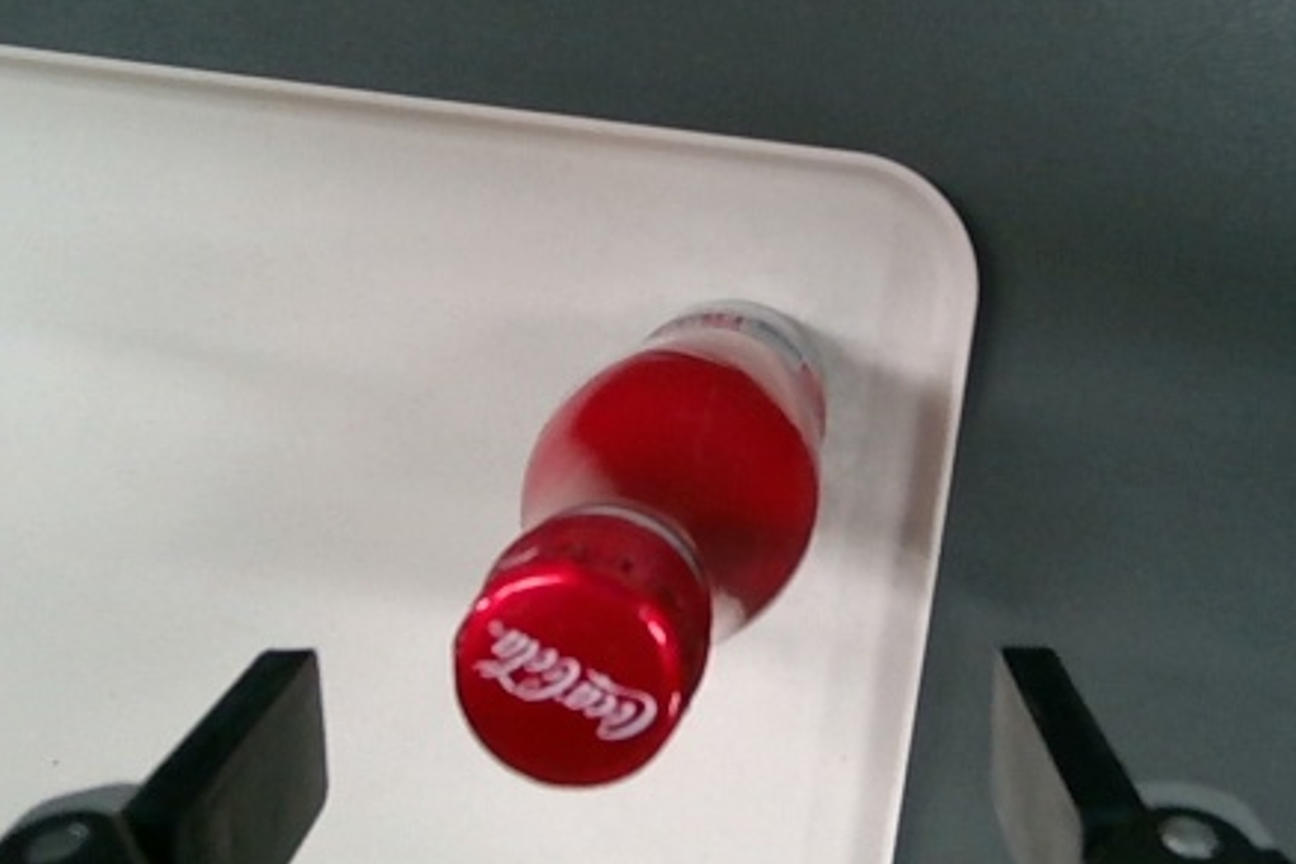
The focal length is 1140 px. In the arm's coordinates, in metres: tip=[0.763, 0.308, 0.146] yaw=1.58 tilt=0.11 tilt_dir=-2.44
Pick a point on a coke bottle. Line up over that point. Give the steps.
Coke bottle: at (661, 540)
Spot straight below the gripper: (646, 670)
Gap right in the image ≈ 0.002 m
Gap up in the image ≈ 0.019 m
Image right, in the arm's axes = (cos(yaw), sin(yaw)) = (cos(1.58), sin(1.58)) = (-0.009, 1.000)
Image up, in the arm's axes = (-sin(yaw), cos(yaw)) = (-1.000, -0.009)
Move = gap right × image right + gap up × image up = 0.002 × (-0.009, 1.000) + 0.019 × (-1.000, -0.009) = (-0.019, 0.002) m
Goal = tip + move = (0.763, 0.308) + (-0.019, 0.002) = (0.744, 0.310) m
Length of the move = √((-0.019)² + 0.002²) = 0.019 m
Already lined up (within 0.02 m)? 0.019 < 0.02, so yes
